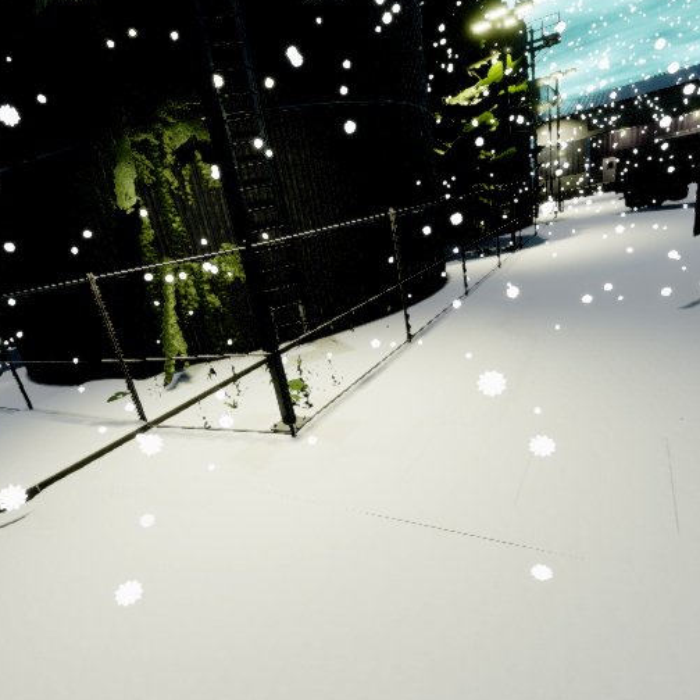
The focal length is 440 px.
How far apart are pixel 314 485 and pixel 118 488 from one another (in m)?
3.27

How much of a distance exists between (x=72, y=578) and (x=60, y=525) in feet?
4.83

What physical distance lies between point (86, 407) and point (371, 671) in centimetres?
973

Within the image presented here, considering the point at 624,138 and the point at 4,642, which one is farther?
the point at 624,138

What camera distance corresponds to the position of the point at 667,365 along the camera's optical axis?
301 inches

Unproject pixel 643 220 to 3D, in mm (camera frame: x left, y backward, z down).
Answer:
(-15631, -25463, -6798)

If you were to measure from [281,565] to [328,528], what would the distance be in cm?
70

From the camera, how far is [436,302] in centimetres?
1508

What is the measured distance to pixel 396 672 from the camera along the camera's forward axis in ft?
10.6

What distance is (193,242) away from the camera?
11.6 metres

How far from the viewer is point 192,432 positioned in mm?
8129

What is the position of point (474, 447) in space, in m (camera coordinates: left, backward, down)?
(-1.70, -6.18, 1.38)

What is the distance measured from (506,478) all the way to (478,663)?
247 centimetres

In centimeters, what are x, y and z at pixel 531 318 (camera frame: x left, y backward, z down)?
(-455, -1166, -73)

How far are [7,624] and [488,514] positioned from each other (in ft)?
17.4

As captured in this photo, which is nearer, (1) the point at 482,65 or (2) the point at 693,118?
(1) the point at 482,65

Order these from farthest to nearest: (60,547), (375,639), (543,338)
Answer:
(543,338) > (60,547) > (375,639)

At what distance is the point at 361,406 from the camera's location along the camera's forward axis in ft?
26.0

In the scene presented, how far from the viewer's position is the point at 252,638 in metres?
3.71

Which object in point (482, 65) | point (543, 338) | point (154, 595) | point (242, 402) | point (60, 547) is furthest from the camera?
point (482, 65)

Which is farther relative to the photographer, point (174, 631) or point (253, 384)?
point (253, 384)

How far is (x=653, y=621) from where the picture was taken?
3376 millimetres

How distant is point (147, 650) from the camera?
3735mm
